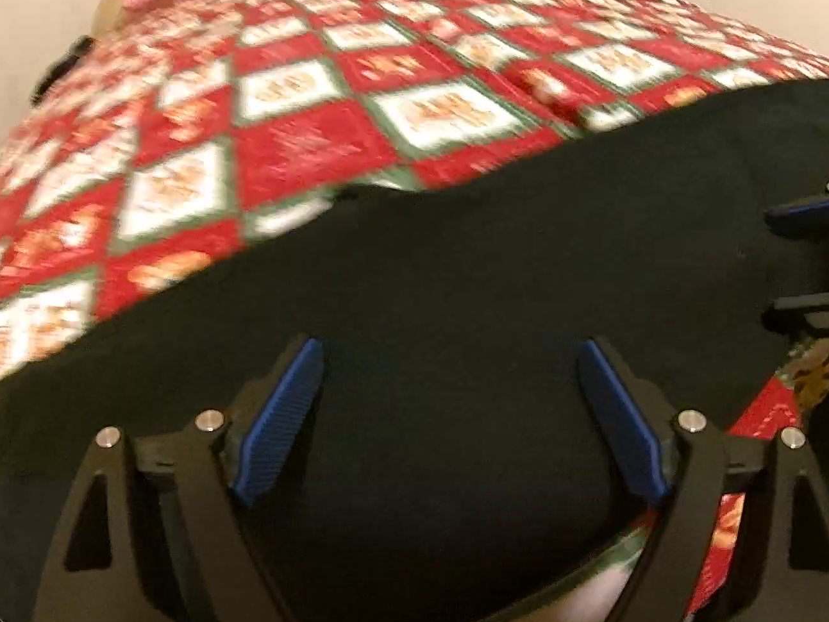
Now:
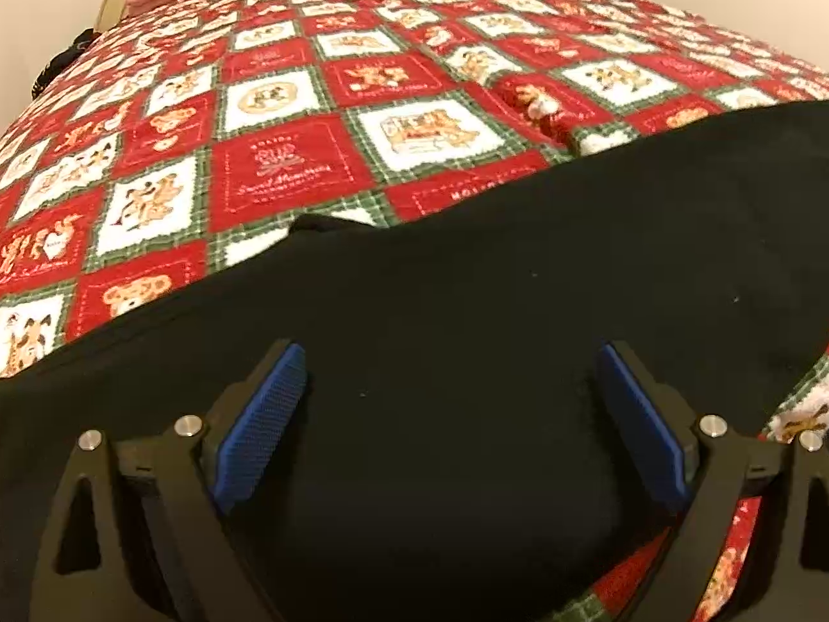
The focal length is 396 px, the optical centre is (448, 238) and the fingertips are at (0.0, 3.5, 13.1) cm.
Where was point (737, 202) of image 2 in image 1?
[736, 169]
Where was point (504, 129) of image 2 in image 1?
[516, 108]
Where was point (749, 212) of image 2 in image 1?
[747, 179]
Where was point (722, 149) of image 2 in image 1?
[720, 124]
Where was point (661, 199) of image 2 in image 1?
[665, 166]
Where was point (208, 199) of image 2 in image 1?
[234, 180]
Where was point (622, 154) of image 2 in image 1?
[627, 127]
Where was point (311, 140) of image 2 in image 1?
[332, 124]
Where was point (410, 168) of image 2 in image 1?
[431, 145]
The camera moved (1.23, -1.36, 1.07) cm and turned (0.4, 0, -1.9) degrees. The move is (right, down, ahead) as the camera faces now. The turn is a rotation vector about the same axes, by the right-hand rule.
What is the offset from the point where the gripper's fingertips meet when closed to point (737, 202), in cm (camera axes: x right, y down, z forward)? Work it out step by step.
Match in image 1: (736, 169)
Lens distortion: too large to triangulate
Depth ~ 16.2 cm
Right of the camera ~ 14.8 cm
Down from the camera ~ -1.8 cm
From the fingertips = (right, down, depth) - fingertips = (14.8, -1.8, 16.2) - (0.0, 3.5, 13.1) = (14.8, -5.3, 3.1) cm
Is that point where the fingertips would close? no
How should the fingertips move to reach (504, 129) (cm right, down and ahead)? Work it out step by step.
Match in image 1: (516, 108)
Lens distortion: too large to triangulate
Depth ~ 23.6 cm
Right of the camera ~ 3.5 cm
Down from the camera ~ -6.7 cm
From the fingertips = (right, down, depth) - fingertips = (3.5, -6.7, 23.6) - (0.0, 3.5, 13.1) = (3.5, -10.2, 10.5) cm
Is that point where the fingertips would close? no
